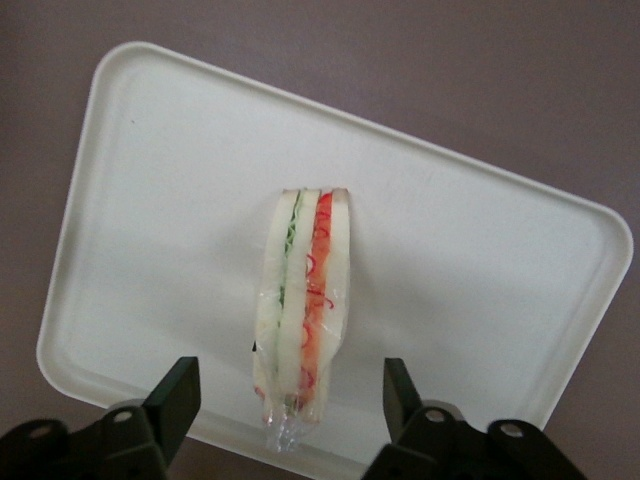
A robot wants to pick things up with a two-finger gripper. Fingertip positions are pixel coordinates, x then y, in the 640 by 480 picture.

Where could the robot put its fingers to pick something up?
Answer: [[243, 308], [364, 317]]

